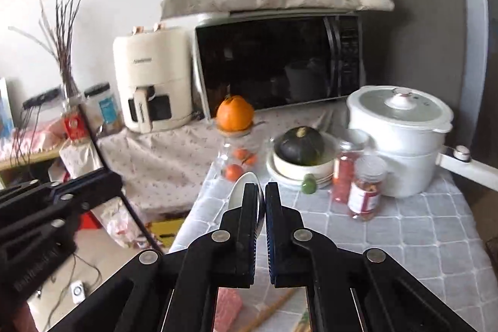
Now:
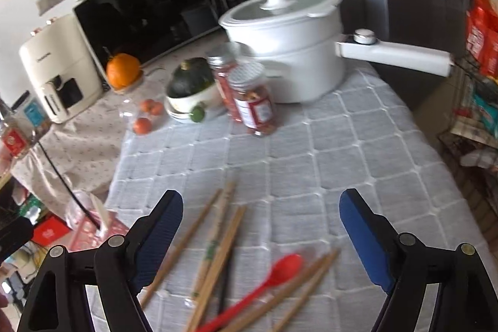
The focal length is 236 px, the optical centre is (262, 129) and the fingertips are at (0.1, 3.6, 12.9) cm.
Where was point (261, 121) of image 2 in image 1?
[367, 209]
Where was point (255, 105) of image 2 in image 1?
[370, 195]
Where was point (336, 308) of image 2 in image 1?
out of view
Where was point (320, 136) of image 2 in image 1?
[408, 231]
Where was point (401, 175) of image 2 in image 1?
[463, 274]
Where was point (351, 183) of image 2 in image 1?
[427, 276]
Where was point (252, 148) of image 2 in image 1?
[350, 230]
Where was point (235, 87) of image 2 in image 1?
[360, 176]
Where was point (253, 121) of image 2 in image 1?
[361, 208]
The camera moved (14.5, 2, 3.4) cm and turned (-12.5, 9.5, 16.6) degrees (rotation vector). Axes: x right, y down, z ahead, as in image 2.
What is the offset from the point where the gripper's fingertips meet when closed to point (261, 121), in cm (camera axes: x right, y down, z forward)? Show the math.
In image 1: (367, 209)
Lens distortion: too large to triangulate
Estimated depth ~ 38.4 cm
Right of the camera = (x - centre x) * depth / focal length = (261 - 262) * 38.4 / 236 = -0.2 cm
Down from the camera = (y - centre y) * depth / focal length = (121 - 129) * 38.4 / 236 = -1.3 cm
From the fingertips = (right, down, depth) - fingertips = (-0.2, -1.3, 38.4) - (0.1, 3.6, 12.9) = (-0.3, -4.9, 25.5) cm
Between the fingers? no
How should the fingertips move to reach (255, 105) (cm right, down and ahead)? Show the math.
In image 1: (370, 195)
Lens distortion: too large to triangulate
Estimated depth ~ 36.1 cm
Right of the camera = (x - centre x) * depth / focal length = (255 - 262) * 36.1 / 236 = -1.1 cm
Down from the camera = (y - centre y) * depth / focal length = (105 - 129) * 36.1 / 236 = -3.7 cm
From the fingertips = (right, down, depth) - fingertips = (-1.1, -3.7, 36.1) - (0.1, 3.6, 12.9) = (-1.2, -7.3, 23.2) cm
Between the fingers? no
